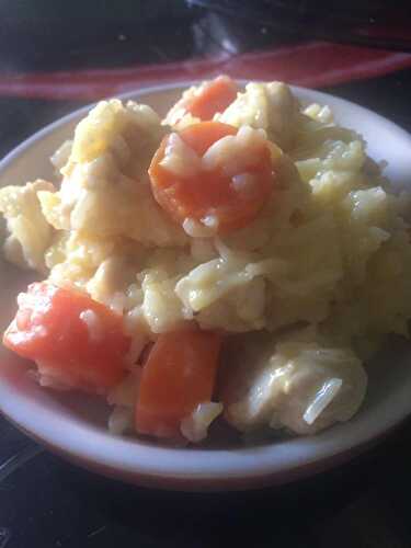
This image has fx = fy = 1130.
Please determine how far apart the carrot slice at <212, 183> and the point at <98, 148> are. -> 3cm
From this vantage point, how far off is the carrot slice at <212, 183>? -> 28cm
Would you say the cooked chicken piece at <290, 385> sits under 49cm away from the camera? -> yep
